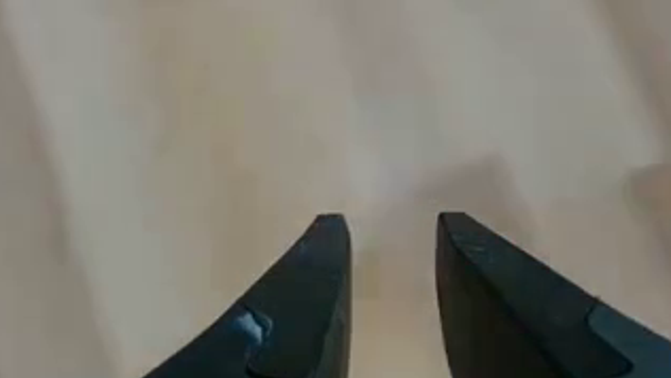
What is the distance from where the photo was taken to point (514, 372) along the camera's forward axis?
0.076 meters

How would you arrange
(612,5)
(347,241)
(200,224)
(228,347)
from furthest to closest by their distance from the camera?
(200,224)
(612,5)
(347,241)
(228,347)

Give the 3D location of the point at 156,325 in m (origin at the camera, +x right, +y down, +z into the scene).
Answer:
(-0.056, 0.042, 0.222)

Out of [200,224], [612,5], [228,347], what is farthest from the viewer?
[200,224]

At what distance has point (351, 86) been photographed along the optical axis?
0.694 ft

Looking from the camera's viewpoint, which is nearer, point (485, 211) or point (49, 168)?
point (485, 211)

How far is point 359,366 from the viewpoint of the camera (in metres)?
0.209

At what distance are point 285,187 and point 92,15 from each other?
0.089 meters

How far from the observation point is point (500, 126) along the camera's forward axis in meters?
0.203

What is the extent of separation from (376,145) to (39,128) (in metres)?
0.114

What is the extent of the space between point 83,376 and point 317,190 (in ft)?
0.315

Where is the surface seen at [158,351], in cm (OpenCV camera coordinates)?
(-5.5, 5.0, 22.1)

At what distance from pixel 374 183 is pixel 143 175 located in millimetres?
75

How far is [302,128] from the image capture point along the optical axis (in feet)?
0.703

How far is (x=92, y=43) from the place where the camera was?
0.228 metres

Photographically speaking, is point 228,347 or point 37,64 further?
point 37,64

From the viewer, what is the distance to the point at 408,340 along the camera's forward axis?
0.679ft

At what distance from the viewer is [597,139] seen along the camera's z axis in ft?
0.649

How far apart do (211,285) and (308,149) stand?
0.170 feet

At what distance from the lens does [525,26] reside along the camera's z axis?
0.663 feet

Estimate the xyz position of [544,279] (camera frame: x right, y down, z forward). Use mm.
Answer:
(25, 11, 83)

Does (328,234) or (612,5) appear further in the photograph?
(612,5)

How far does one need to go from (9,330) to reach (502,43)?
18.2 centimetres
